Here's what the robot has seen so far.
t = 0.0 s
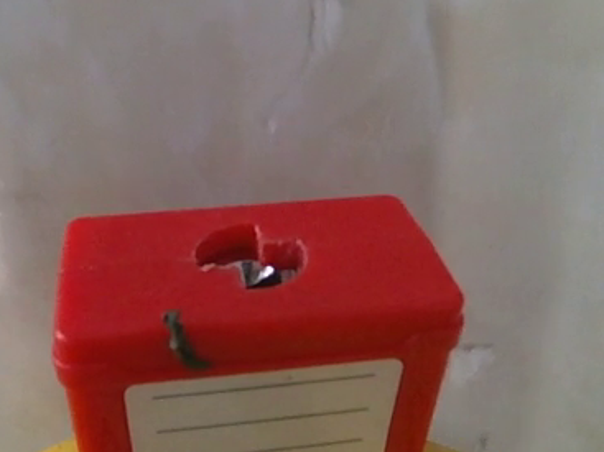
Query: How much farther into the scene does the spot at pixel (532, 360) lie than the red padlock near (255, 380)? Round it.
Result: ~4 centimetres
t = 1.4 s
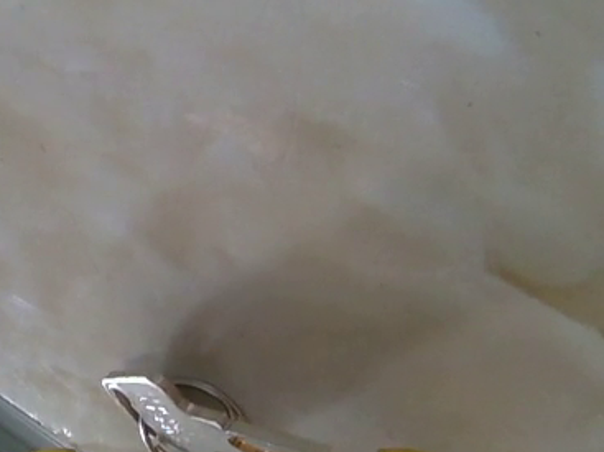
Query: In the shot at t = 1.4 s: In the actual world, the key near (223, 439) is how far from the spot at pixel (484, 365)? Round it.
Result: ~5 centimetres
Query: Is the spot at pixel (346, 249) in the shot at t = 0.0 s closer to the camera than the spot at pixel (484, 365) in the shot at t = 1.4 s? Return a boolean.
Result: true
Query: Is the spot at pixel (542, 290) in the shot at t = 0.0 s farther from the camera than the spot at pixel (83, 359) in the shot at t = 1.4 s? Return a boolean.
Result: false
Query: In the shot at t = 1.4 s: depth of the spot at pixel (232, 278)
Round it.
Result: ~10 centimetres
